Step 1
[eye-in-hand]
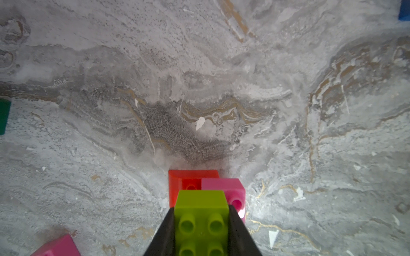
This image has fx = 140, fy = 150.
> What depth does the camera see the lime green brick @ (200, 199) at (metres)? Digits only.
0.081
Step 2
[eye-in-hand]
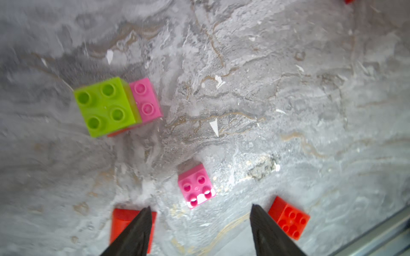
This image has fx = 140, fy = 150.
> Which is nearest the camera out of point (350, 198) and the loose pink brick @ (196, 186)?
loose pink brick @ (196, 186)
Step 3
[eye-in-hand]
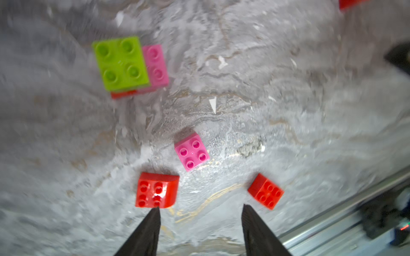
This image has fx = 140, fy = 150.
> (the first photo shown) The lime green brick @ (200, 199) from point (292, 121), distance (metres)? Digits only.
0.108
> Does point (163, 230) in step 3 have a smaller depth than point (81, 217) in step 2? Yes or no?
No.
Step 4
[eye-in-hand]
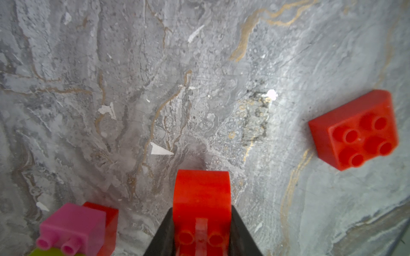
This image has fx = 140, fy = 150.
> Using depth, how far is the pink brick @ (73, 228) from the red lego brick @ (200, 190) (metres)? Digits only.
0.091
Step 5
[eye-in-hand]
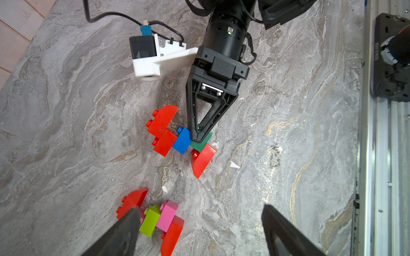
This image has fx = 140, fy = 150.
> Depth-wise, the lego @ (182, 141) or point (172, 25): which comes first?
lego @ (182, 141)
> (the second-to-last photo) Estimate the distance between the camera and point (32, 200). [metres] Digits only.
0.134
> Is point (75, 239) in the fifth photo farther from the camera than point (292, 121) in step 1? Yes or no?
Yes.
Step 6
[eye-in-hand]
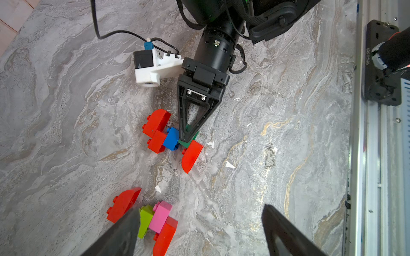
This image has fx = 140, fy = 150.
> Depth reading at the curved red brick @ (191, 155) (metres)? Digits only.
0.227
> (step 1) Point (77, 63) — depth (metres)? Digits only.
0.128
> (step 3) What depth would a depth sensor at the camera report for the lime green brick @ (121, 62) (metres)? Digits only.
0.105
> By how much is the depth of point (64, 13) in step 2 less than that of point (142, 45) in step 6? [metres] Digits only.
0.165
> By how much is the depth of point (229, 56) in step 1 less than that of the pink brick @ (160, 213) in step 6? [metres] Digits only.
0.085
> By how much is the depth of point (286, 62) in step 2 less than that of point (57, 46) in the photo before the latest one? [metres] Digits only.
0.141
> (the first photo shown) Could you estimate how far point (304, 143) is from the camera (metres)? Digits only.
0.134
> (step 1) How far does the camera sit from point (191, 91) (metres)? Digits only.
0.130
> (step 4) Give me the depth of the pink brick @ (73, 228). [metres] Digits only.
0.095
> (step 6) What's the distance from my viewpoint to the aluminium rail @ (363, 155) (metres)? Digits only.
0.280
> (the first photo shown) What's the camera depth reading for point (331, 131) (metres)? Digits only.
0.133
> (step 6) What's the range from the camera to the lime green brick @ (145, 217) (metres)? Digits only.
0.210
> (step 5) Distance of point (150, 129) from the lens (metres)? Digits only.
0.199
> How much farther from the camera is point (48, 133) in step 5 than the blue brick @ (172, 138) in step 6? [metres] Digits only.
0.043
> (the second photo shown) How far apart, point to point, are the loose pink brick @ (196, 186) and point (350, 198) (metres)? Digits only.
0.214
